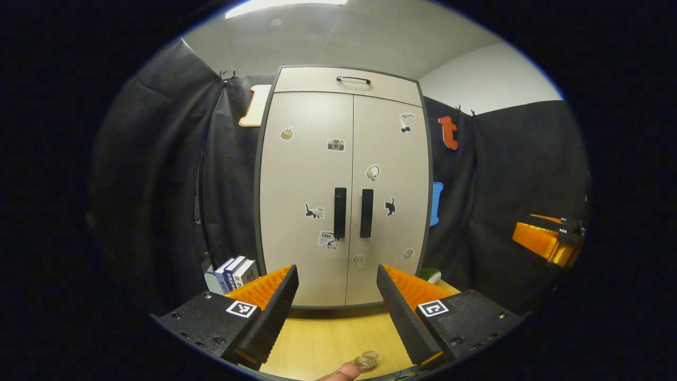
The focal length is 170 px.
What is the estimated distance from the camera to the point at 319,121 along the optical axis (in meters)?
0.435

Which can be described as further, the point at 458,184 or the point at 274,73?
the point at 458,184

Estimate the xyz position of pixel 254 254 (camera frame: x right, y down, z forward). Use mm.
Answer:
(-435, 368, 758)

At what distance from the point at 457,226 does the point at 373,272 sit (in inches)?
35.36

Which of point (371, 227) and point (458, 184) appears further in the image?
point (458, 184)

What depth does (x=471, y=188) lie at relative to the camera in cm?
95.2

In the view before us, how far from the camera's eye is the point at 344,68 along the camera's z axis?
17.86 inches

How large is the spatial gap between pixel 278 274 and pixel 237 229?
30.52 inches

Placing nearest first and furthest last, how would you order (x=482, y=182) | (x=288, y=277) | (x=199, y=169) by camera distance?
(x=288, y=277)
(x=199, y=169)
(x=482, y=182)

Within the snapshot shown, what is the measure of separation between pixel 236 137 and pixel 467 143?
1.504m

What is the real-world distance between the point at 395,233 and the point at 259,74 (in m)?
1.180

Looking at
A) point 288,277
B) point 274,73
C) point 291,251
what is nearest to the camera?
point 288,277

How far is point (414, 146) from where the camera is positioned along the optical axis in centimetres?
46.7

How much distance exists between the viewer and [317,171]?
1.430 feet

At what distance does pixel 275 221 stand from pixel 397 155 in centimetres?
40.4

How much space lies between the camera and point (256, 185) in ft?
1.379

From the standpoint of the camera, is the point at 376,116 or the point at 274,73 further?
the point at 274,73

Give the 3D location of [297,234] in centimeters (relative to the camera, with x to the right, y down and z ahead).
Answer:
(-10.8, 12.9, 43.4)

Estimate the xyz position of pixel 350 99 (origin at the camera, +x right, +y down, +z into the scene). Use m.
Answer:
(0.041, -0.325, 0.446)

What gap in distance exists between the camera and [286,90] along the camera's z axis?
43.1 cm

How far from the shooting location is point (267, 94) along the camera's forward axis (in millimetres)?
716

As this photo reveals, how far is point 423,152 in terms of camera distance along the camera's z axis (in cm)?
47.0

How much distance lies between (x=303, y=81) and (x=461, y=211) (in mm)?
1261
